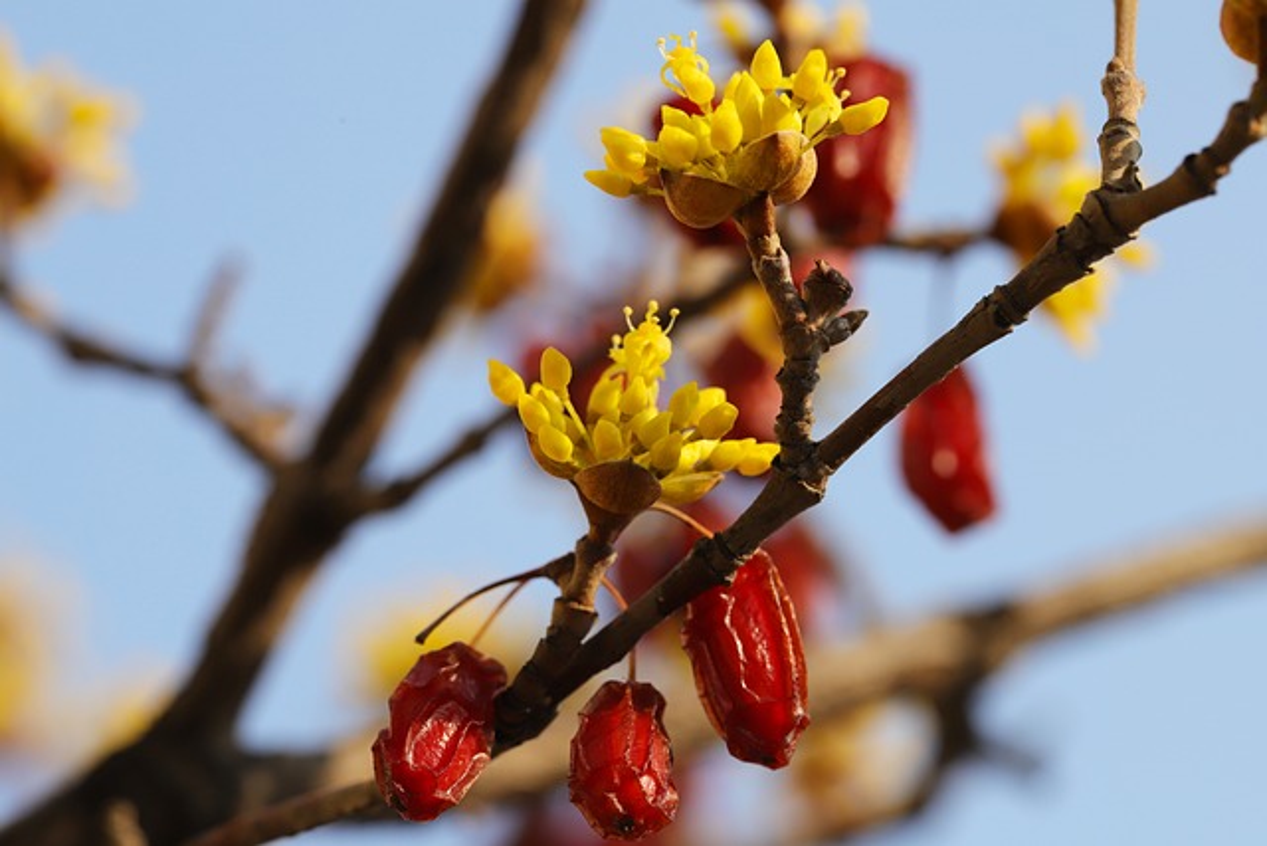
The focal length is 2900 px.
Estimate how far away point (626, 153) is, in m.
0.191
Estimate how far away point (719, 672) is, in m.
0.198
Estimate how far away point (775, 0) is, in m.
0.295
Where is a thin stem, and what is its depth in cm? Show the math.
Pixel: (480, 593)
Endpoints: (414, 638), (543, 567)
Apparent size = sqrt((543 - 414)^2 + (638 - 567)^2) = 147 px
Actual size ≈ 1.0 cm
Depth = focal length * actual size / apparent size = 2900 * 1.0 / 147 = 19.7 cm
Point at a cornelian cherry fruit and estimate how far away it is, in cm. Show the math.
Pixel: (438, 732)
Endpoints: (404, 817), (472, 648)
Apparent size = sqrt((472 - 404)^2 + (817 - 648)^2) = 182 px
Actual size ≈ 1.2 cm
Depth = focal length * actual size / apparent size = 2900 * 1.2 / 182 = 19.1 cm
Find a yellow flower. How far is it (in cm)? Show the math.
Pixel: (733, 133)
Endpoints: (586, 177), (883, 98)
Apparent size = sqrt((883 - 586)^2 + (177 - 98)^2) = 307 px
Actual size ≈ 2.0 cm
Depth = focal length * actual size / apparent size = 2900 * 2.0 / 307 = 18.9 cm
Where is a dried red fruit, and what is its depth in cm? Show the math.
Pixel: (751, 664)
Endpoints: (739, 569), (767, 765)
Apparent size = sqrt((767 - 739)^2 + (765 - 569)^2) = 198 px
Actual size ≈ 1.4 cm
Depth = focal length * actual size / apparent size = 2900 * 1.4 / 198 = 20.5 cm
